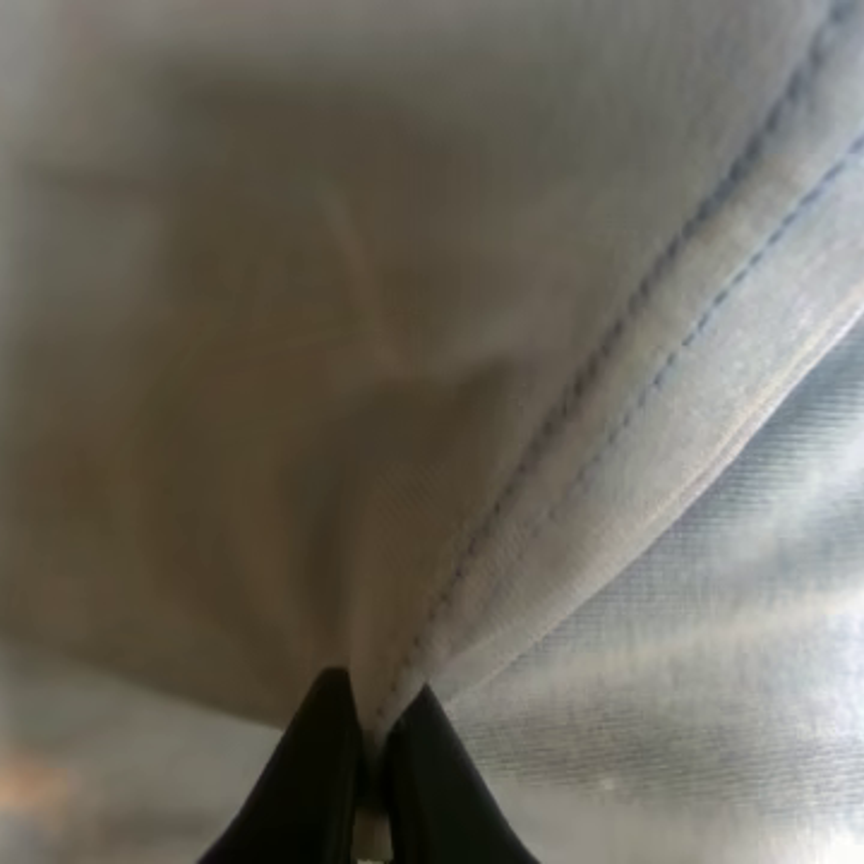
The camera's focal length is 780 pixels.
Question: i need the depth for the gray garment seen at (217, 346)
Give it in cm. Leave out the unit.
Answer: 9.2

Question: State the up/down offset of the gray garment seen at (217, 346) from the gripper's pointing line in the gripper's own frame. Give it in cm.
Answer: 4.1 up

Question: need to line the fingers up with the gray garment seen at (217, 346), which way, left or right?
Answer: left

